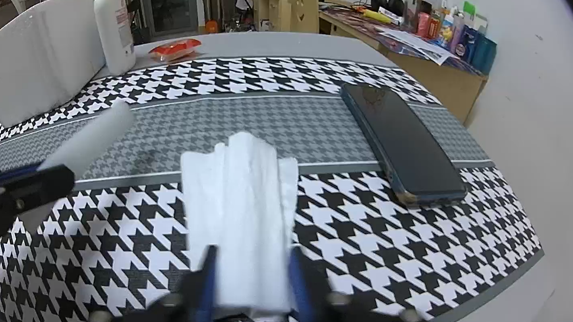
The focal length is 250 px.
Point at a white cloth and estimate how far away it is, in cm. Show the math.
Pixel: (238, 192)
Opposite edges: (186, 218), (292, 224)
Size in pixels = sqrt((292 - 186)^2 + (224 - 218)^2) = 106 px
True size: about 6.0 cm
Depth = focal length * true size / size in pixels = 250 * 6.0 / 106 = 14.2 cm
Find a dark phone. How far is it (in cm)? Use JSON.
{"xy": [420, 174], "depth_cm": 15.6}
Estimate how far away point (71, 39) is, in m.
0.23
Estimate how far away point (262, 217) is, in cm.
12.5
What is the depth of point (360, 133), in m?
0.21
